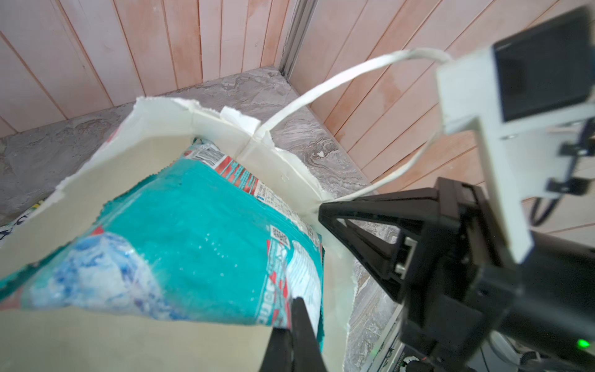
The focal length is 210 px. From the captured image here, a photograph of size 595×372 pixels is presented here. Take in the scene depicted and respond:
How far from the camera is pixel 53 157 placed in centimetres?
36.3

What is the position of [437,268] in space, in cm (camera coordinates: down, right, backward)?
(4.2, 8.2, -11.8)

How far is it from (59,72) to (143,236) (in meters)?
0.462

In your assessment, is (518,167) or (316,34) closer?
(518,167)

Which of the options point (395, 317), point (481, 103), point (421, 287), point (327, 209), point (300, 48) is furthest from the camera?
point (300, 48)

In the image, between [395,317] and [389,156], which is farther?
[389,156]

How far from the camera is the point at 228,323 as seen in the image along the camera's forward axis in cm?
7.1

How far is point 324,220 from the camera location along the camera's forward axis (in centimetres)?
17.0

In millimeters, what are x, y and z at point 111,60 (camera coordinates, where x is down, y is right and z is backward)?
(-214, -319, -366)

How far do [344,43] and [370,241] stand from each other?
52.5 centimetres

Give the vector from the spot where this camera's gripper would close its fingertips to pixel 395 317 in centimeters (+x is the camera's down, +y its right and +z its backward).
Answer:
(21.8, 23.4, -37.5)

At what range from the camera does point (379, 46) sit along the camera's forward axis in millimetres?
472

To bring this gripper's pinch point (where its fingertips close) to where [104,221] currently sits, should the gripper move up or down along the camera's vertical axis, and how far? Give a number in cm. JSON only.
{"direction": "up", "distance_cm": 4.1}

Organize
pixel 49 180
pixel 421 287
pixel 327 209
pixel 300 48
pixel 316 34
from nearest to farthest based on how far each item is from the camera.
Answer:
pixel 421 287
pixel 327 209
pixel 49 180
pixel 316 34
pixel 300 48

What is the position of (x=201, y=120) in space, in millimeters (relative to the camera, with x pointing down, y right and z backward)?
(-40, -56, -127)

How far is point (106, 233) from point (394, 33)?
56.9 cm

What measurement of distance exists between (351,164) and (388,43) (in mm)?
279

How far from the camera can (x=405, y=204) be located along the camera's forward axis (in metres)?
0.136

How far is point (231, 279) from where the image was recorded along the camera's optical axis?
0.074 metres

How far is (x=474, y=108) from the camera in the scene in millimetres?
89

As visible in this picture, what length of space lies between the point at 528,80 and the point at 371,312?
0.484m

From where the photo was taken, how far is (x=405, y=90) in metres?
0.479

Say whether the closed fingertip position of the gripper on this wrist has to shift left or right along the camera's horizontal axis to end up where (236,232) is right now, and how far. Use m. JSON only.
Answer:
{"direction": "left", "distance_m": 0.024}

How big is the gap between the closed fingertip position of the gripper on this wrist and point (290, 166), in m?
0.090

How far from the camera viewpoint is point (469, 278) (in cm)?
9.7

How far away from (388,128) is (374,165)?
0.380 feet
